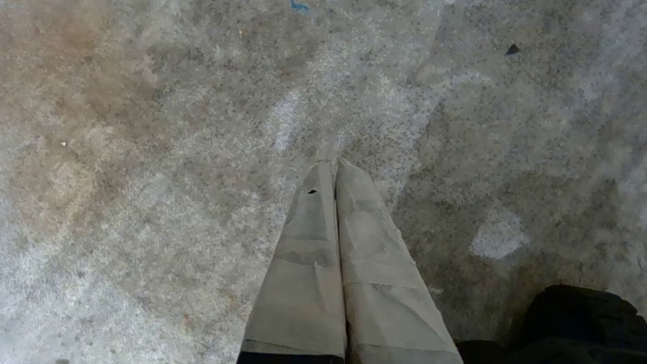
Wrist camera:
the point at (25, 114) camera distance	18 inches.
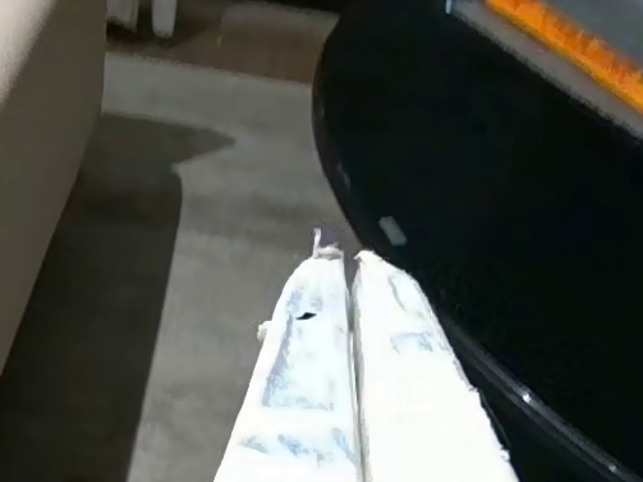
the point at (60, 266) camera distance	43 inches.
